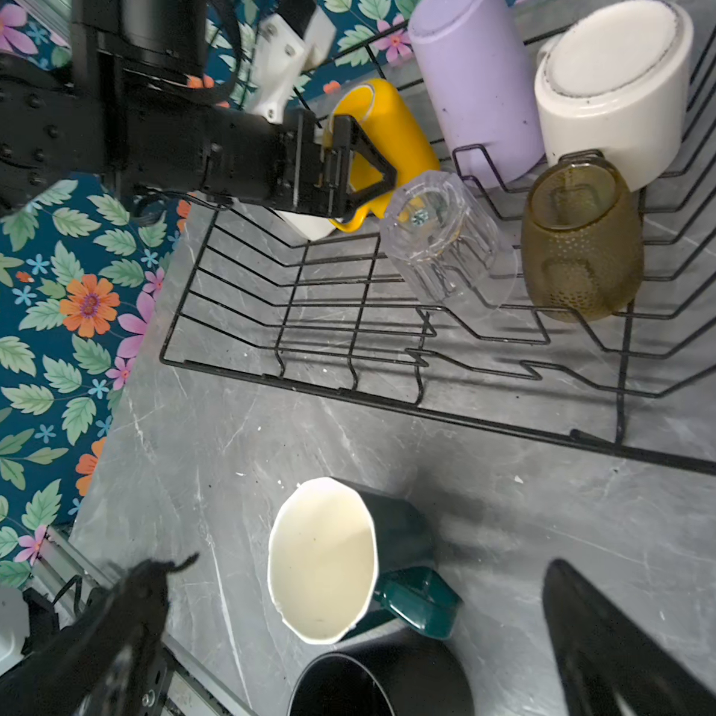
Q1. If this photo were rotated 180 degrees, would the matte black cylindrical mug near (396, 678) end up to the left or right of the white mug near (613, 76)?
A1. Right.

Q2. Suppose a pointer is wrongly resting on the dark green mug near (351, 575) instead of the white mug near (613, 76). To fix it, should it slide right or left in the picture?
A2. Right.

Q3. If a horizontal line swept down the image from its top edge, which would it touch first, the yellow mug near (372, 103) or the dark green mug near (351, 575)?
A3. The yellow mug.

